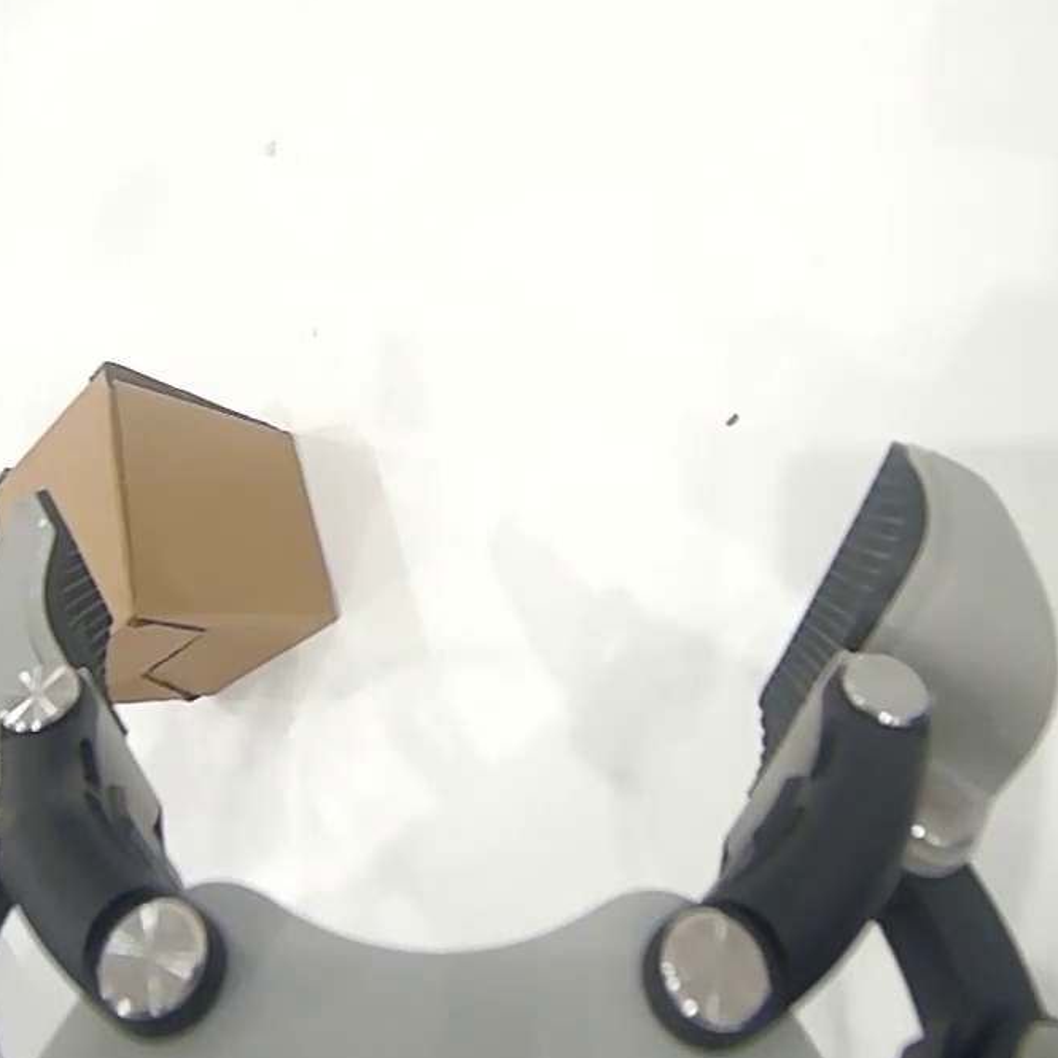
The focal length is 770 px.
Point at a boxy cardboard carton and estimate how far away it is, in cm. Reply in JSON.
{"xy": [199, 536], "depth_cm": 24.3}
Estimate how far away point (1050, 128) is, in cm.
17.5
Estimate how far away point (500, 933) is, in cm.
21.1
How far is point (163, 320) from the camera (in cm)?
38.2
